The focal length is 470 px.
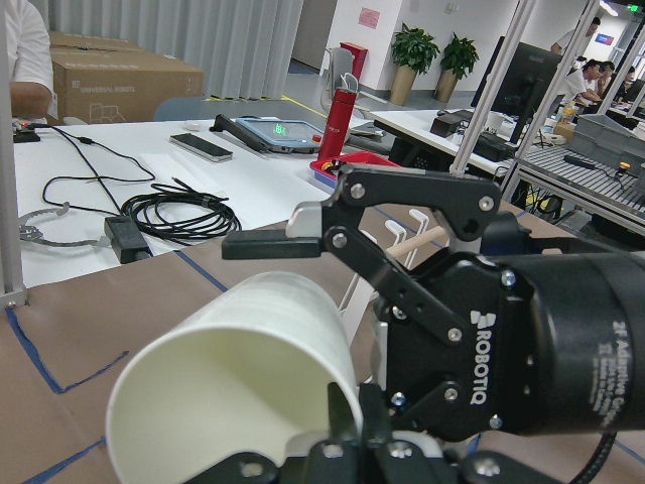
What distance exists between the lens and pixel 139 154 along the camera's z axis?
113.6cm

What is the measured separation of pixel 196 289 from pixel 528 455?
459 millimetres

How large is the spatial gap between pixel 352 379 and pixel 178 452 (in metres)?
0.07

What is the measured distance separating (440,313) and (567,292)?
0.05 metres

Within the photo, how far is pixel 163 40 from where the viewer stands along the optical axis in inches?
143.85

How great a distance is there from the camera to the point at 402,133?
2.12 meters

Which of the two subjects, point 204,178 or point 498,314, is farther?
point 204,178

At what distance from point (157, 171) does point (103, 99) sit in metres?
1.93

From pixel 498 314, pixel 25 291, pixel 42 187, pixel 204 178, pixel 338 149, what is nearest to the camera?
pixel 498 314

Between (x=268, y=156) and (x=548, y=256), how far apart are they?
1207 millimetres

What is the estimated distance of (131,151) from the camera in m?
1.14

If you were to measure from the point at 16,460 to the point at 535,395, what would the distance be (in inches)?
16.38

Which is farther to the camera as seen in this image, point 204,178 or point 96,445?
point 204,178

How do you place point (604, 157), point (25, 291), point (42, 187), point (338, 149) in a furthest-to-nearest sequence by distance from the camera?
1. point (604, 157)
2. point (338, 149)
3. point (42, 187)
4. point (25, 291)

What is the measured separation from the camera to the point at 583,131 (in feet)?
7.14

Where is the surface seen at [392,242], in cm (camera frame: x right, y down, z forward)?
(13.1, -0.3, 90.7)

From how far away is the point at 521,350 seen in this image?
0.18 meters

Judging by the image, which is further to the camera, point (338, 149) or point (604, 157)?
point (604, 157)

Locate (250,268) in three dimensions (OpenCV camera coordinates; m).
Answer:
(-0.114, 0.038, 0.712)

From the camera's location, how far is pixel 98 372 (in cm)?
48.0

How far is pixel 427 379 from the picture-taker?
0.617 ft

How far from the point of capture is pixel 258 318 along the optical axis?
142mm

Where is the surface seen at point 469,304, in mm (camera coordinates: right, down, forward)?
(56, 23, 182)
